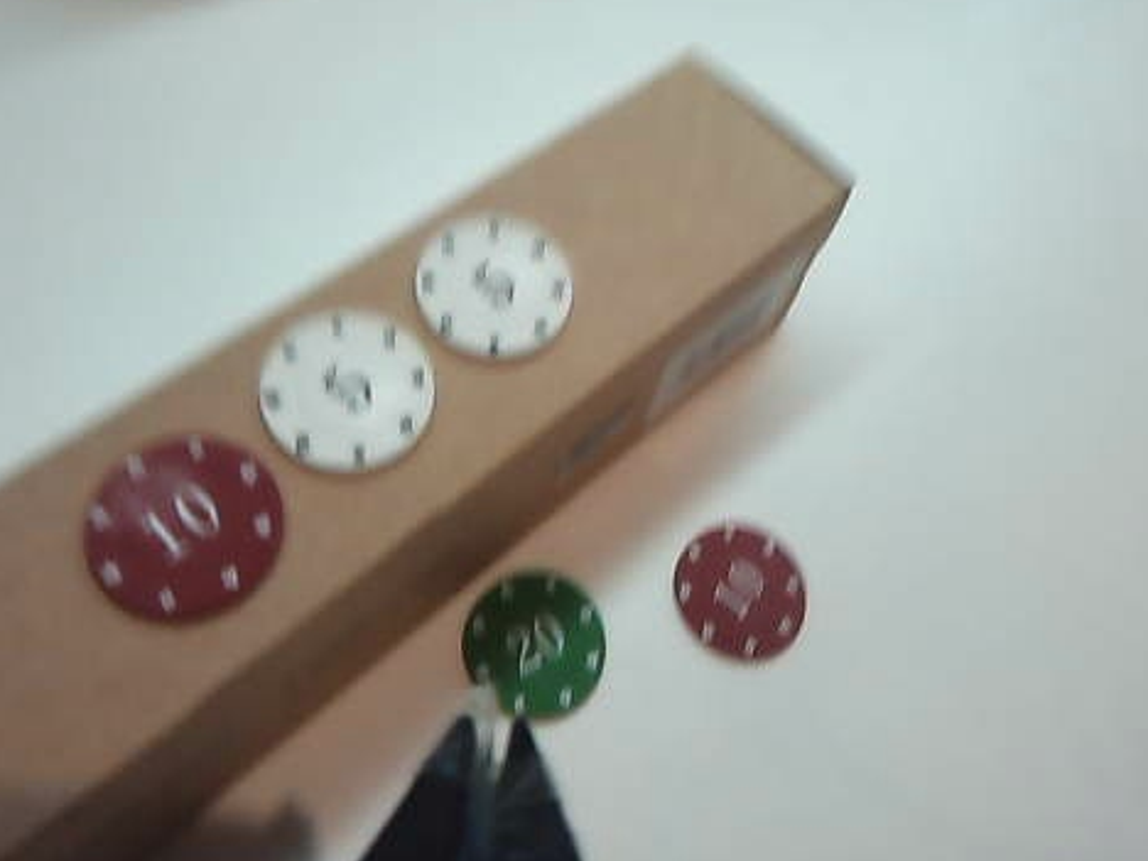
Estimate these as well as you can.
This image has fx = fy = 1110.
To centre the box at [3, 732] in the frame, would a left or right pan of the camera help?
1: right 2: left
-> 2: left
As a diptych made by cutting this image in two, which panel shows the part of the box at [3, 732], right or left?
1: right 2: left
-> 2: left
